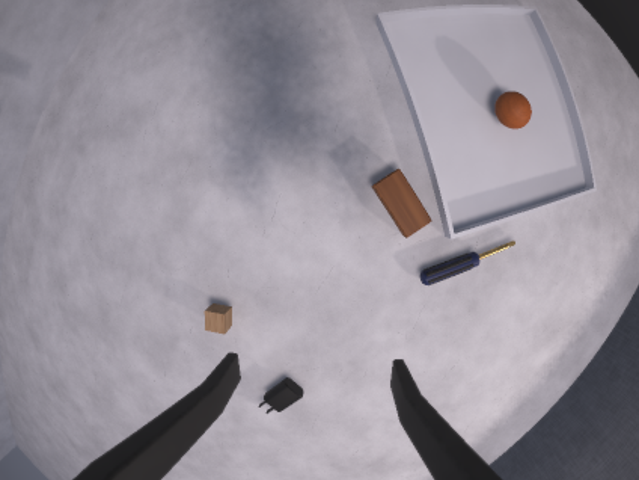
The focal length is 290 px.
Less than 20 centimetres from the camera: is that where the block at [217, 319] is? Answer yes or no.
No
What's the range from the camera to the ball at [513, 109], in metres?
0.218 metres
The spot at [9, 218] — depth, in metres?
0.326 metres
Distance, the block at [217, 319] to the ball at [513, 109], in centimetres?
36.1 centimetres
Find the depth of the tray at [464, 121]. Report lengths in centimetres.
25.8 centimetres
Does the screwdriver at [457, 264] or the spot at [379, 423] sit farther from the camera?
The spot at [379, 423]
